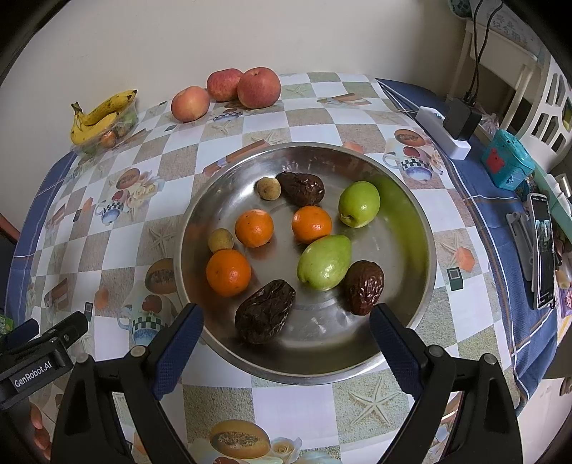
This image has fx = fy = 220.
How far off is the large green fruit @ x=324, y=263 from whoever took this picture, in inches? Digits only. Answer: 6.3
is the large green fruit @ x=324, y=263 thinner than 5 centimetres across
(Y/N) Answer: Y.
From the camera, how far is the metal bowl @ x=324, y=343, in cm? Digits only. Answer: 16.2
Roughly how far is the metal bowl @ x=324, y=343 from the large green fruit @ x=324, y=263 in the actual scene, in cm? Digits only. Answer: 6.6
